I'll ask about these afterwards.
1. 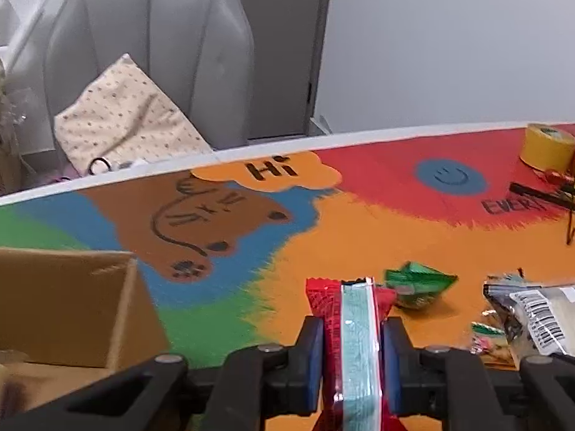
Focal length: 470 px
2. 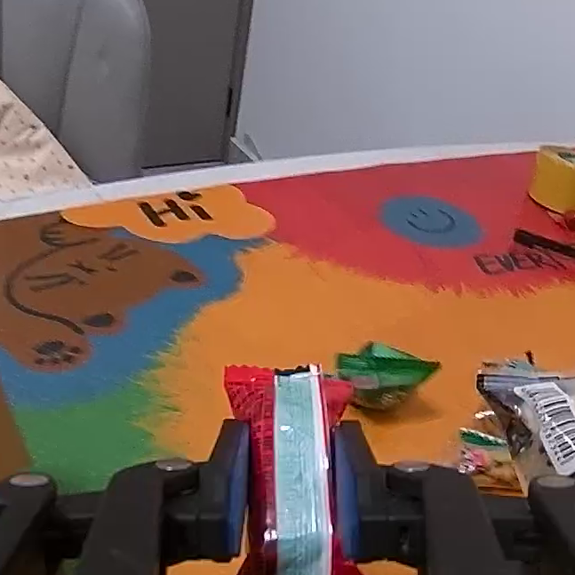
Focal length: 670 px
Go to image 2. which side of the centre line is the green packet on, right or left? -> Right
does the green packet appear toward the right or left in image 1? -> Right
